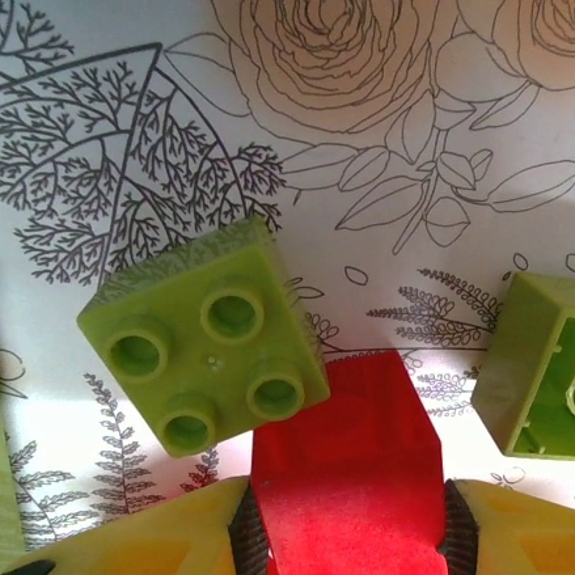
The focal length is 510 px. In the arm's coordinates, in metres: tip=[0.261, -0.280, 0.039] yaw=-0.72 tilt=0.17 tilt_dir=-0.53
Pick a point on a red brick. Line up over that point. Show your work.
Red brick: at (338, 447)
Going straight down, the gripper lands at: (354, 501)
Error right in the picture ~ -0.003 m
Error up in the picture ~ 0.014 m
Picture right, in the arm's axes = (cos(yaw), sin(yaw)) = (cos(-0.72), sin(-0.72)) = (0.752, -0.659)
Picture up, in the arm's axes = (-sin(yaw), cos(yaw)) = (0.659, 0.752)
Move = error right * picture right + error up * picture up = -0.003 * (0.752, -0.659) + 0.014 * (0.659, 0.752) = (0.007, 0.013) m
Goal = tip + move = (0.261, -0.280) + (0.007, 0.013) = (0.268, -0.267) m
Distance to move = sqrt(0.007**2 + 0.013**2) = 0.015 m
Lined up to begin with (within 0.02 m)? 0.015 < 0.02, so yes
